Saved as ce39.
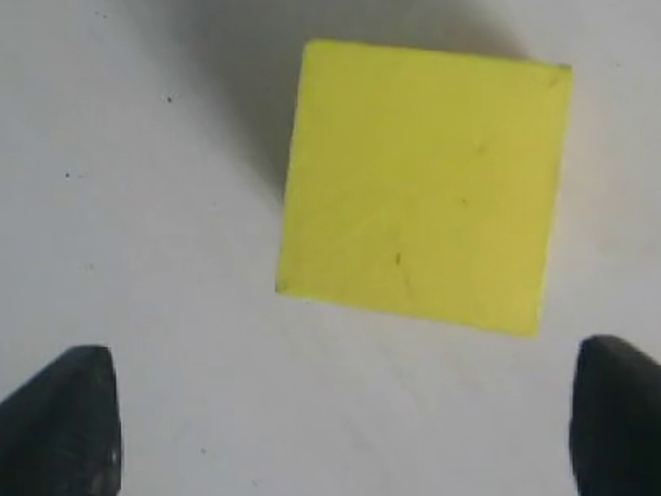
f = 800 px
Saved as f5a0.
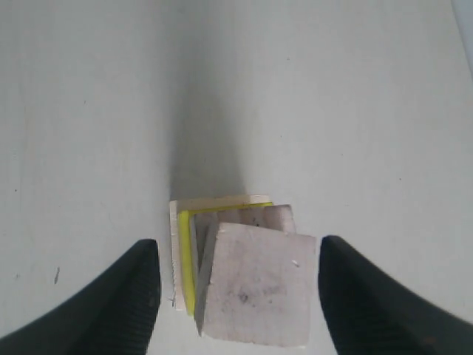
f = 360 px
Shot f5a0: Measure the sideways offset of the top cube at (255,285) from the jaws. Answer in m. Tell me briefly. Maybe 0.006 m right.
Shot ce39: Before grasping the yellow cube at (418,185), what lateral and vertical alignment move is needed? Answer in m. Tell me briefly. Just 0.017 m right and 0.010 m up.
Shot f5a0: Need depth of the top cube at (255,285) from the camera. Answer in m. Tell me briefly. 0.135 m from the camera.
